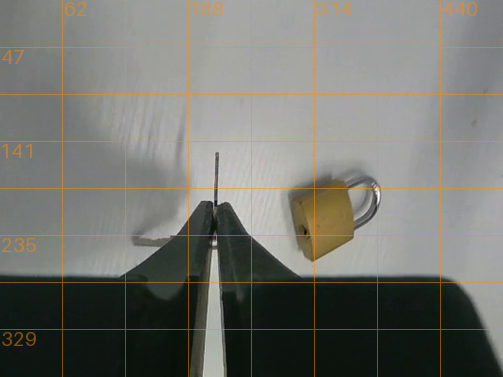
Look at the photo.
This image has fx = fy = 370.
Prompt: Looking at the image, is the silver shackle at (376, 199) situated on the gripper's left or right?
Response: Right

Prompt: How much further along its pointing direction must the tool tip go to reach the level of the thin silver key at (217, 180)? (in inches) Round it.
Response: About 1 inch

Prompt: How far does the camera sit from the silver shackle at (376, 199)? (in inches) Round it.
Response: About 9 inches

